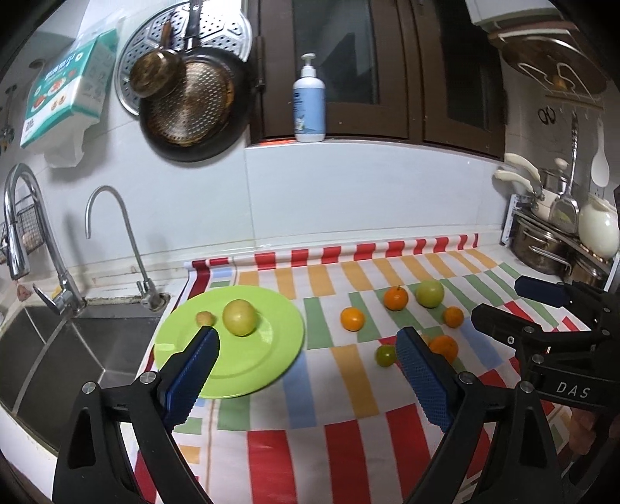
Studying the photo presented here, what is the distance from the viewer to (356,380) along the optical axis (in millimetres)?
253

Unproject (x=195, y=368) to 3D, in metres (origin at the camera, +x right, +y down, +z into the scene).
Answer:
(-0.045, 0.042, 0.081)

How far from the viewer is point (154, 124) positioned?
298mm

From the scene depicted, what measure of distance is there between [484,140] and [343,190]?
0.499 m

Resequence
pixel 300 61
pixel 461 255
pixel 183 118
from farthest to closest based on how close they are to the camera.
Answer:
1. pixel 461 255
2. pixel 300 61
3. pixel 183 118

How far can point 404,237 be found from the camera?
0.513 meters

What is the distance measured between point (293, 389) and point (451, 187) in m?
0.544

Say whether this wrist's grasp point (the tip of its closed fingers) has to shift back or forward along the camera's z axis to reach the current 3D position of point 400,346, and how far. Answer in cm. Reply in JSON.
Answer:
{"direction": "back", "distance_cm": 2.7}

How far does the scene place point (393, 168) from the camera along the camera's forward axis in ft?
1.456

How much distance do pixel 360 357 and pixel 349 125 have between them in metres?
0.455

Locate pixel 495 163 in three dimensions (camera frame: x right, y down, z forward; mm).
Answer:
(517, -276, 459)

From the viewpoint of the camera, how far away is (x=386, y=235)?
0.512m

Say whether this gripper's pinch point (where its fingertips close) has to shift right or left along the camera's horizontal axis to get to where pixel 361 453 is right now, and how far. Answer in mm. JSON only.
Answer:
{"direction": "right", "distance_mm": 53}

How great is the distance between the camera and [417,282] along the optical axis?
427 millimetres

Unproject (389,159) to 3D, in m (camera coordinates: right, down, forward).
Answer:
(0.168, -0.213, 0.434)

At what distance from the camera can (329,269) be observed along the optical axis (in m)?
0.483

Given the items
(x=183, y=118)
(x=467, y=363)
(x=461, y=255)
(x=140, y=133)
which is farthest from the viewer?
(x=461, y=255)

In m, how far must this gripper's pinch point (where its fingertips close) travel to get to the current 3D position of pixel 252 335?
0.217

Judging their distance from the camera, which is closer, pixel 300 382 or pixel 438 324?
pixel 300 382

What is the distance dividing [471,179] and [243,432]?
68.3cm

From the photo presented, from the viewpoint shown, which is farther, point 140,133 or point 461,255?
point 461,255

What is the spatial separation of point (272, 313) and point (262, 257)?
15.2cm

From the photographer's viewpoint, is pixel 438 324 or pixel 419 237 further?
pixel 419 237

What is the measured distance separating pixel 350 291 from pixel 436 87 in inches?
21.69

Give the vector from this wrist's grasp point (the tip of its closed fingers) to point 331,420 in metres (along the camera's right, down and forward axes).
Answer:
(0.025, 0.129, 0.079)

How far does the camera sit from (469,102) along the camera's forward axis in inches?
17.09

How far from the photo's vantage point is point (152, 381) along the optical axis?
2.53 inches
